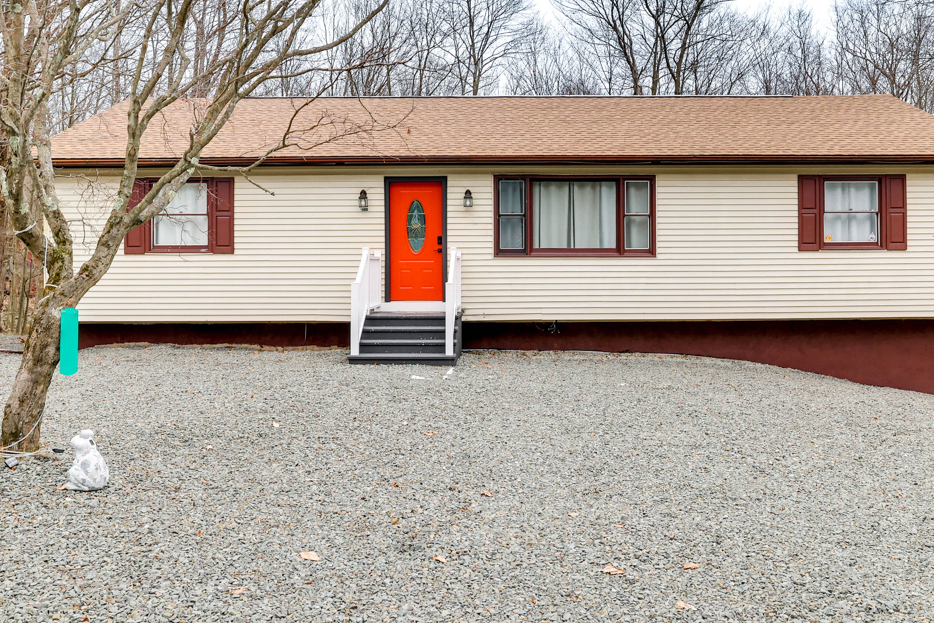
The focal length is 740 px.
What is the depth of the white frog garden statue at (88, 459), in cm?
437.1
